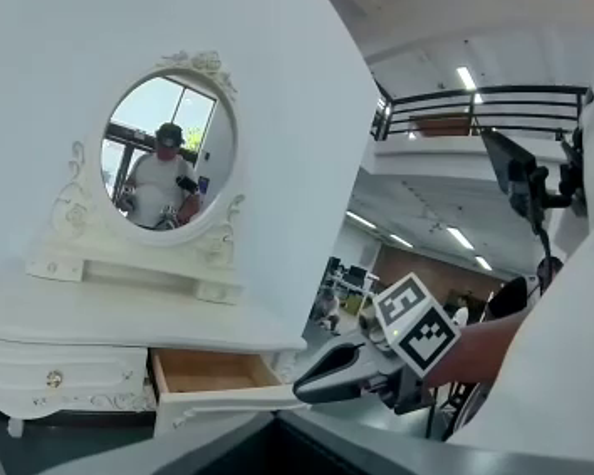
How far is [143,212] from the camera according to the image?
2.734 ft

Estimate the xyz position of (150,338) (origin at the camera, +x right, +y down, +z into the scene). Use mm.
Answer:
(-344, 227, 499)

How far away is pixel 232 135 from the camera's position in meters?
0.996

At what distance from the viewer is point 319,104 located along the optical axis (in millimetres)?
1195

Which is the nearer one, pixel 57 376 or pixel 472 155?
pixel 57 376

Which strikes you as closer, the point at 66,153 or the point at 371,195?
the point at 66,153

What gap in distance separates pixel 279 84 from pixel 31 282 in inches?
45.12

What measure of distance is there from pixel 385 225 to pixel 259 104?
575.8 centimetres

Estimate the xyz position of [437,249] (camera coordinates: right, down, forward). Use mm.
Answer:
(3728, 202, 6481)

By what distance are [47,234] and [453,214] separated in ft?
18.161

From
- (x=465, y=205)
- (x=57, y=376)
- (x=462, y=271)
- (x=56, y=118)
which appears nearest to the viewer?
(x=57, y=376)

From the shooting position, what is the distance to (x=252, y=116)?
0.997m

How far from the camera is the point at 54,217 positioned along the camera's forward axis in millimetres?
614

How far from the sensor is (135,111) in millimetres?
767

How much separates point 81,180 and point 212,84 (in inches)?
22.19

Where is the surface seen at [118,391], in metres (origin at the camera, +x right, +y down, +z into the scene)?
(-0.420, 0.349, 0.432)

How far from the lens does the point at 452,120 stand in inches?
133.51

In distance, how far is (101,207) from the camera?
712 millimetres

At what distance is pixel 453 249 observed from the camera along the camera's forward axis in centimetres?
608.8

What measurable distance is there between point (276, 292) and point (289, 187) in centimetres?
50.8

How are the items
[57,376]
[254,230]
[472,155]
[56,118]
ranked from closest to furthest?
[57,376] → [56,118] → [254,230] → [472,155]

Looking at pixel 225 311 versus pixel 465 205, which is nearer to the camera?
pixel 225 311

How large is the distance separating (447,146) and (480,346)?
11.632 ft
